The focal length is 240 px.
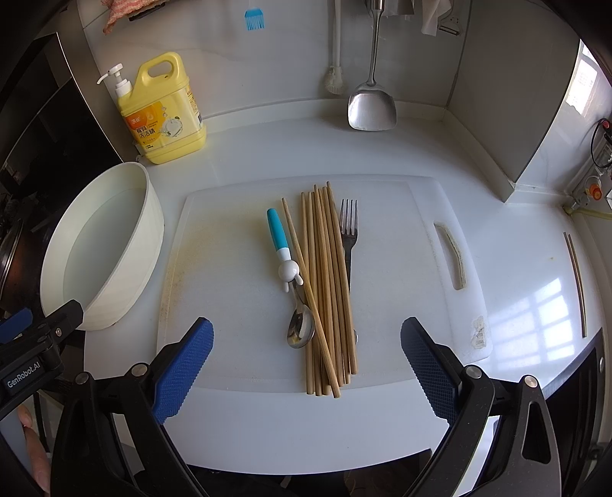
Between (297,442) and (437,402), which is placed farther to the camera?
(297,442)

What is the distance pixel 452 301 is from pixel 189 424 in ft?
1.068

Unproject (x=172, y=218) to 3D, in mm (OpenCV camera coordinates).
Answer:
(-209, -65, 317)

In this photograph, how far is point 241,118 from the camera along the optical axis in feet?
1.340

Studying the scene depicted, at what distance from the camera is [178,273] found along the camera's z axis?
0.262 metres

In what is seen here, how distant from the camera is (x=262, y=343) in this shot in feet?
0.725

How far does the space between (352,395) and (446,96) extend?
0.608m

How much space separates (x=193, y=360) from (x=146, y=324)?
0.223 m

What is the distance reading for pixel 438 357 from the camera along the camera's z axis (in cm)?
7.3

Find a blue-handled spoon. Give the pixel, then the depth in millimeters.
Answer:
(285,264), 237 millimeters

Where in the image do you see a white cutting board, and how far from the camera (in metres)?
[230,268], 0.261 metres

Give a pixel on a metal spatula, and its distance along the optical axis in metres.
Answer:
(371,107), 0.345 metres

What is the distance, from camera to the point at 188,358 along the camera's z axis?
0.082 meters

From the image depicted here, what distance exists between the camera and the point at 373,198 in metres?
0.296

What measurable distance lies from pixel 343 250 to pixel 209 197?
0.211 m

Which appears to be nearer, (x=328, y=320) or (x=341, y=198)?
(x=328, y=320)

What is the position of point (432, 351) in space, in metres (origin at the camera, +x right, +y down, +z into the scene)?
(0.048, 0.035, 0.077)

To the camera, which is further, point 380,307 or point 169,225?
point 169,225

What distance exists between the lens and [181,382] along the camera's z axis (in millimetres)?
74

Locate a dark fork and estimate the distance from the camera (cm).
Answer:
[348,233], 27.1 cm

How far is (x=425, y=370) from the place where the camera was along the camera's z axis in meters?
0.079
